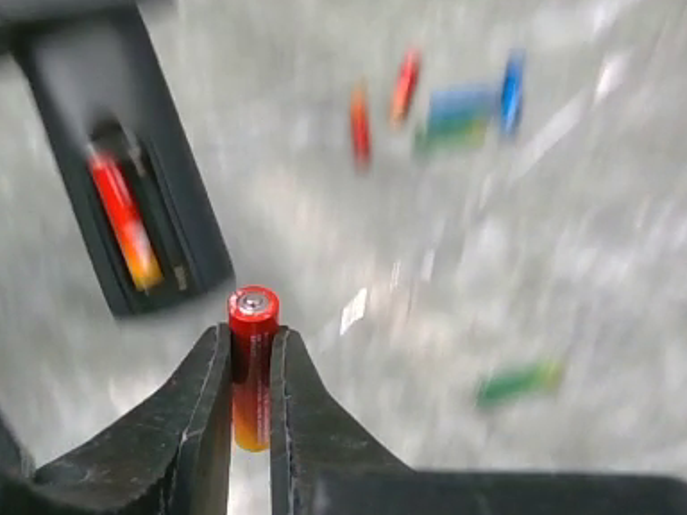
1. Checking: how far is the battery located at [253, 319] from my camera right now?
about 137 millimetres
2. Identify the one closer to the camera: point [482, 145] or the remote located at [163, 192].
the remote located at [163, 192]
3. Depth of point [126, 480] from the viewer?
about 71 millimetres
